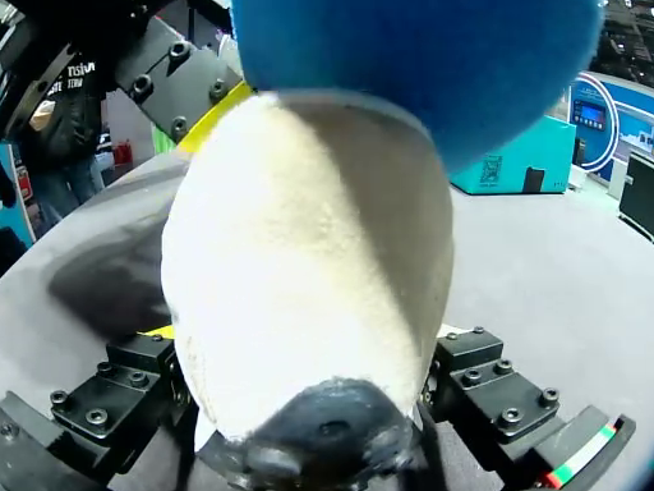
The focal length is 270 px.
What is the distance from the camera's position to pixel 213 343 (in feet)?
0.171

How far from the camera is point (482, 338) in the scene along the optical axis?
7.8cm

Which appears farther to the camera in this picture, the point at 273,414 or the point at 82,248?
the point at 82,248

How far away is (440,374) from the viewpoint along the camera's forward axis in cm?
7.6

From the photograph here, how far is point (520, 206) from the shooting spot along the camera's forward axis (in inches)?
12.61

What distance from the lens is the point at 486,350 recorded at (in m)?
0.071

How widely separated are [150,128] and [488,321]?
16.969 ft

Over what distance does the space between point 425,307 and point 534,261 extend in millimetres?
230

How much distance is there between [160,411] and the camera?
5.7 centimetres

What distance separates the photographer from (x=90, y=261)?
0.187m

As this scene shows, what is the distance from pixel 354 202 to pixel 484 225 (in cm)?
27.9

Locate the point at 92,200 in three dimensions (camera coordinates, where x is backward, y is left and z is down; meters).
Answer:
(-0.325, 0.392, -0.067)

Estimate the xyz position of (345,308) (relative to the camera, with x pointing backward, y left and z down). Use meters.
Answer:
(-0.053, -0.004, 0.012)

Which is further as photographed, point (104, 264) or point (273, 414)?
point (104, 264)

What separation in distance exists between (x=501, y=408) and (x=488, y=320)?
12.3 centimetres

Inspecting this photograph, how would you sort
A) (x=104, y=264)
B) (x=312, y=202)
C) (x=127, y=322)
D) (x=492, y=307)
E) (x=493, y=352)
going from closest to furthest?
(x=312, y=202) < (x=493, y=352) < (x=127, y=322) < (x=492, y=307) < (x=104, y=264)

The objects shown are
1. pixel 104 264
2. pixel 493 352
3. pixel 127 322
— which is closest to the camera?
pixel 493 352

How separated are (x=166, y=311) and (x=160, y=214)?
0.178 metres

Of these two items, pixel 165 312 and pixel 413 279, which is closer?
pixel 413 279

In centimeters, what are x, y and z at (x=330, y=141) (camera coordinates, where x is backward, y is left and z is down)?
(-4.9, -0.1, -2.0)

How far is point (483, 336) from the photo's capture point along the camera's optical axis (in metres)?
0.078

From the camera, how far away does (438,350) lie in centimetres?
8.0
